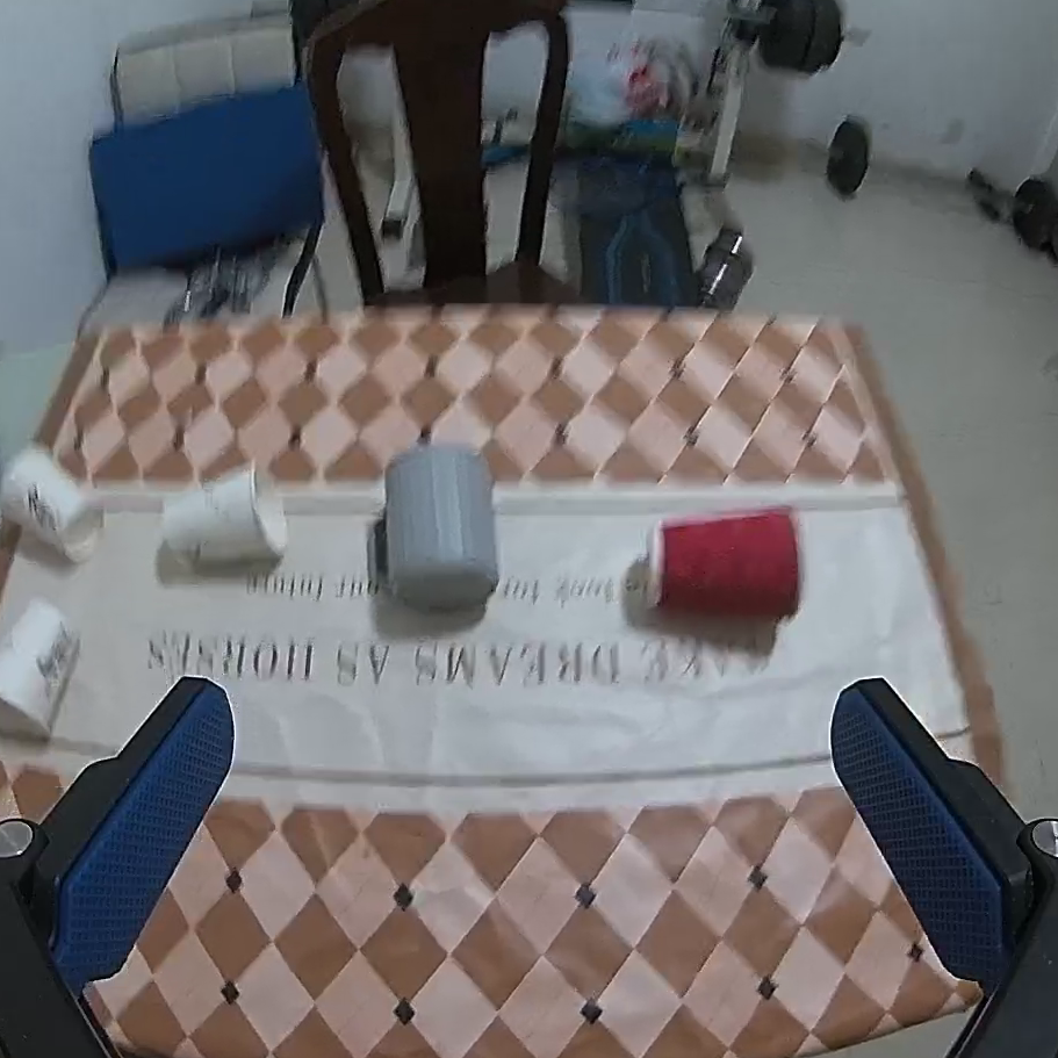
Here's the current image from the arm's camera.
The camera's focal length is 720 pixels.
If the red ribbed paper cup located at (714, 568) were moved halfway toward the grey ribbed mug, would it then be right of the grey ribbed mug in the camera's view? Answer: Yes
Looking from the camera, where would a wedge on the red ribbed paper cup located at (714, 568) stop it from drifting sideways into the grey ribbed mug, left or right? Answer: Left
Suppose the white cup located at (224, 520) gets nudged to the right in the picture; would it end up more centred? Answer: Yes
